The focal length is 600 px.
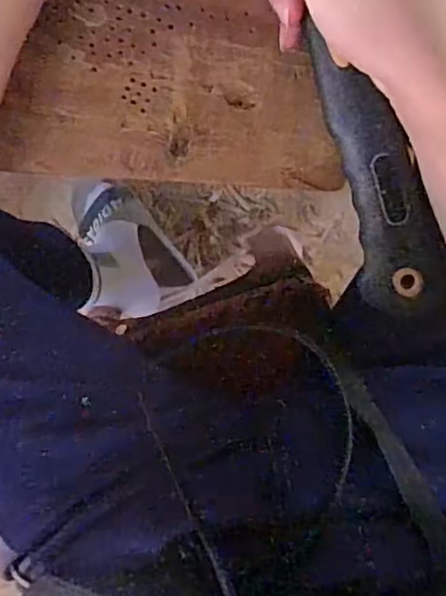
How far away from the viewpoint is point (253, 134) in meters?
0.301

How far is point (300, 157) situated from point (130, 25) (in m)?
0.110

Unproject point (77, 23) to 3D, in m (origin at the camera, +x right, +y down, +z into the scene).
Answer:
(-0.074, -0.141, 0.283)

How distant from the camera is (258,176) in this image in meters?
0.306

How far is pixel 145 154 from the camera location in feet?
0.985

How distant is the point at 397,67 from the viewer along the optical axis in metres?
0.241

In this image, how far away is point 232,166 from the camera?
305 millimetres

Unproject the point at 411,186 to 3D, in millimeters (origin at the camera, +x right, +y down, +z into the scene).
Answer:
(92, -58, 297)

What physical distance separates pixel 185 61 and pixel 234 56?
2.5 centimetres

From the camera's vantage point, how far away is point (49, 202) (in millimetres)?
981

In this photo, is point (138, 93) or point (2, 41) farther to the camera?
point (138, 93)

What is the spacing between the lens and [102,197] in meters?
0.941

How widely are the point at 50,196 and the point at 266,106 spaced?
29.64 inches

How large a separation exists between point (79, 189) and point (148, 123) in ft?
2.335

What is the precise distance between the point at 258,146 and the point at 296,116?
0.024 metres

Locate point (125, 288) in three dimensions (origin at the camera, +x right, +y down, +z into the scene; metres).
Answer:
(-0.144, -0.022, 0.887)

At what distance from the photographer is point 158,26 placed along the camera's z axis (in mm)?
286

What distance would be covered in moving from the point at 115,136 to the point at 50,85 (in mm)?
42

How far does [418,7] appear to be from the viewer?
226 millimetres
